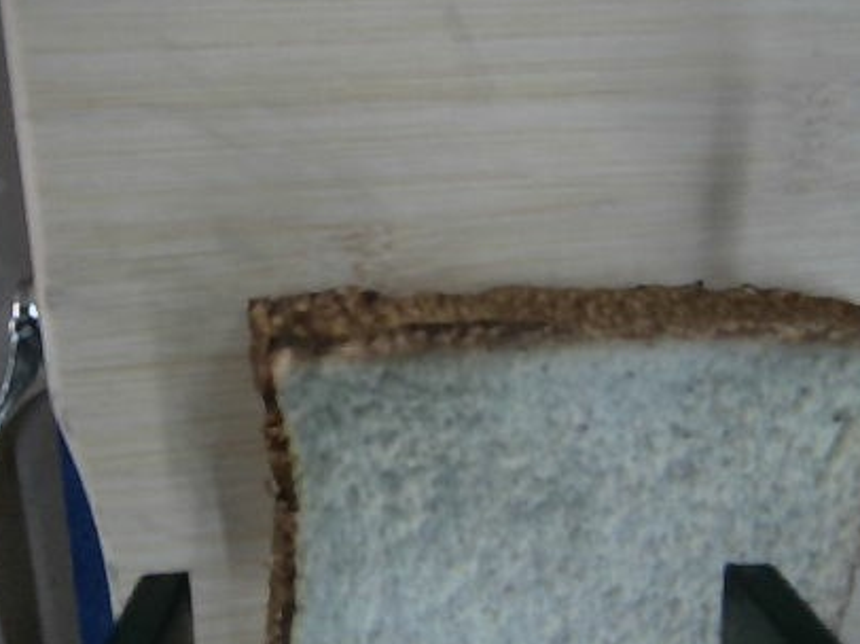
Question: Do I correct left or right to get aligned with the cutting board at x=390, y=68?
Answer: Left

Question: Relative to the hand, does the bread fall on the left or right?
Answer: Right

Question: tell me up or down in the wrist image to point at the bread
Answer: Up

